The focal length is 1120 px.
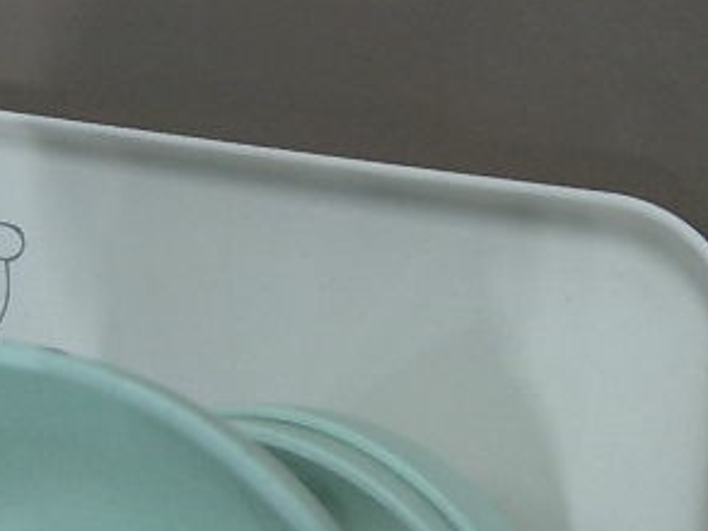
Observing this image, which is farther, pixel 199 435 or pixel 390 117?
pixel 390 117

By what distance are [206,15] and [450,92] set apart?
78mm

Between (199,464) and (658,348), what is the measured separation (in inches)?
4.62

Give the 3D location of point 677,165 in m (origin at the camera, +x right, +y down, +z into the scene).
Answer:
(0.074, -0.023, 0.255)

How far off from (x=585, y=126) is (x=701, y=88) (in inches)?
1.09

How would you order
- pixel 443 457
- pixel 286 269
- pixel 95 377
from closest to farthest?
1. pixel 95 377
2. pixel 443 457
3. pixel 286 269

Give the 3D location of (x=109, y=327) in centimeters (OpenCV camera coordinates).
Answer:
(-7.3, 1.8, 33.2)

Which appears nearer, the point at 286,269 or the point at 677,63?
the point at 677,63

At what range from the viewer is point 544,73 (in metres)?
0.267

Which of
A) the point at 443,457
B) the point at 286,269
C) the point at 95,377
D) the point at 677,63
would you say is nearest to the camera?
the point at 95,377

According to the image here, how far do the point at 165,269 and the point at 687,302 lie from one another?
0.480 feet

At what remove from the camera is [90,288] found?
1.099 feet

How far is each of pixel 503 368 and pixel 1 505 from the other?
12.6 centimetres

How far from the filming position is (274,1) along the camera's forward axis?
30.1cm

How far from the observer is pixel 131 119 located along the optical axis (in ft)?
1.067

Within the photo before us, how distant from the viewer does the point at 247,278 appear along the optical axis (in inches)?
12.15

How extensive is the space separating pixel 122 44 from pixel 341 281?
0.100 m

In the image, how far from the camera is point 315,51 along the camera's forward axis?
0.971 feet

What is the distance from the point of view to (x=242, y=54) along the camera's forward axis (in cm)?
30.6

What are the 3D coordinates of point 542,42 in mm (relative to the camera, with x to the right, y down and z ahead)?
(45, -54, 267)

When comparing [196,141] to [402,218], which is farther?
[196,141]

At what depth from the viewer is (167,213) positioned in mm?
320

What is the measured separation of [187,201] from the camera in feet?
1.037
